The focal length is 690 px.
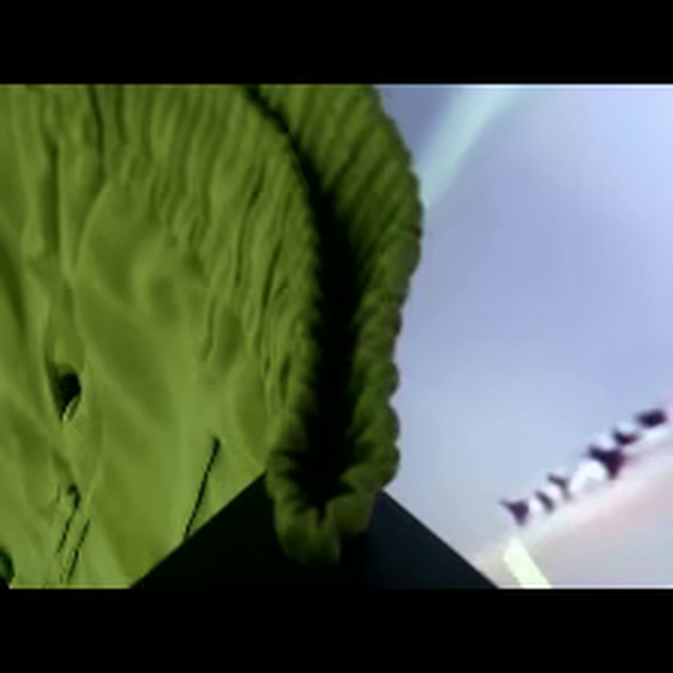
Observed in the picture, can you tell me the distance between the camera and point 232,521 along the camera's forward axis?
126mm

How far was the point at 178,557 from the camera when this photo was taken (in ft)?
0.37

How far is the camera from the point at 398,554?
0.11 metres

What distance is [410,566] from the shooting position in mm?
109

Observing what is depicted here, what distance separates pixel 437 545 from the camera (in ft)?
0.38

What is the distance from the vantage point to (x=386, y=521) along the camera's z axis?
0.13m
